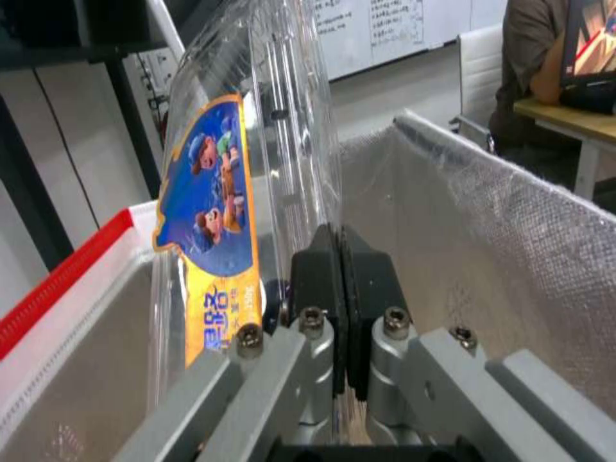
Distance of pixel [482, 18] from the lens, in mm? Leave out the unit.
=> 2061
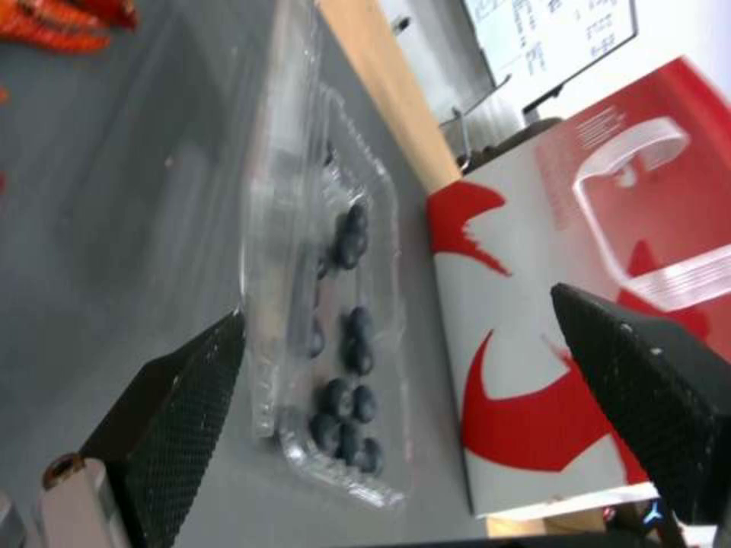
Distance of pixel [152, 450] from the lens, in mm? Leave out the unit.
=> 71
